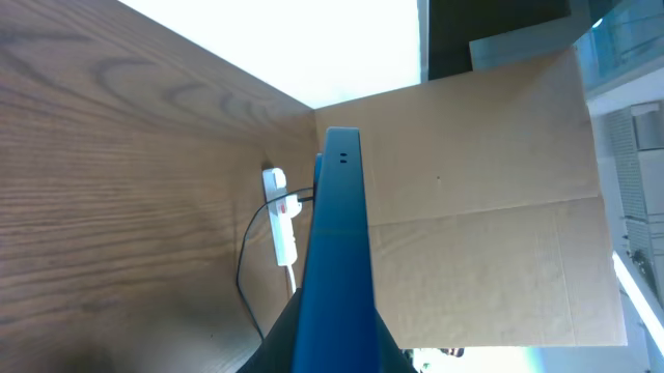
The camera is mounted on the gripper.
- Compared with the surface at [600, 357], is the surface at [45, 131] closer to the camera?
- Yes.
- How far back from the lens is the surface at [422, 218]? Give it in cm.
- 103.4 centimeters.
- How distant is the surface at [600, 357] from the surface at [374, 249]? Give it in cm.
- 351.6 centimeters.
- camera to the surface at [20, 353] distance pls
Give it in cm.
- 26.3 centimeters.
